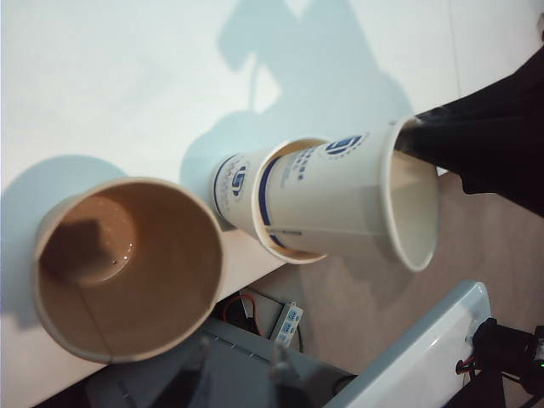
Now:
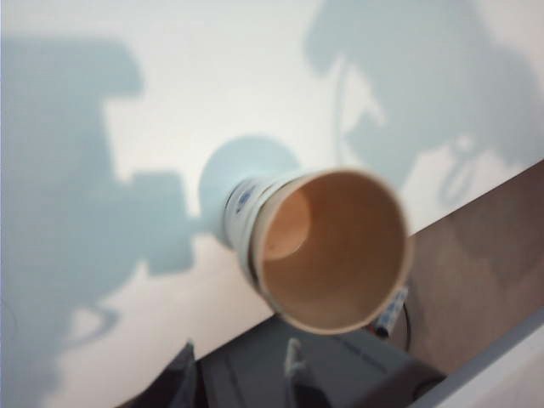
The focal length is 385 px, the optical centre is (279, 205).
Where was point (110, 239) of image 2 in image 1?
hidden
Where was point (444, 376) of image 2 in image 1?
[353, 374]
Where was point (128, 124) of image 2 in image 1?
[112, 76]
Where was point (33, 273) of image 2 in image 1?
out of view
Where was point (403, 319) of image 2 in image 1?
[297, 341]
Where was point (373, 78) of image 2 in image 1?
[328, 79]
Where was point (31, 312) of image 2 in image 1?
out of view
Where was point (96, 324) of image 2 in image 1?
hidden
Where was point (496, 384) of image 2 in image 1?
[407, 368]
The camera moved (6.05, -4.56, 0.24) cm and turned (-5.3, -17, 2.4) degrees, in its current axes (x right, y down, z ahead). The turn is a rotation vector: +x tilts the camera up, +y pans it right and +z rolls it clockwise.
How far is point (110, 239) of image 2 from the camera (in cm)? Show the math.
Same point in image 1: hidden, so can't triangulate
Depth ≈ 24.6 cm
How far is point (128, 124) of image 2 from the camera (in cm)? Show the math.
Same point in image 1: (112, 76)
Lens distortion: small
Without the rotation = (112, 76) rotated by (5.3, 17, -2.4) degrees = (227, 52)
Parallax in x = 227 - 128 = 99 px
Pixels from centre = 227 - 279 = -52 px
Depth = (focal length · move right - pixels from centre · move ahead) / parallax = (385 · 6.05 - (-52) · 0.24) / 99 = (2329.25 - (-12.48)) / 99 = 2341.73 / 99 = 23.7 cm
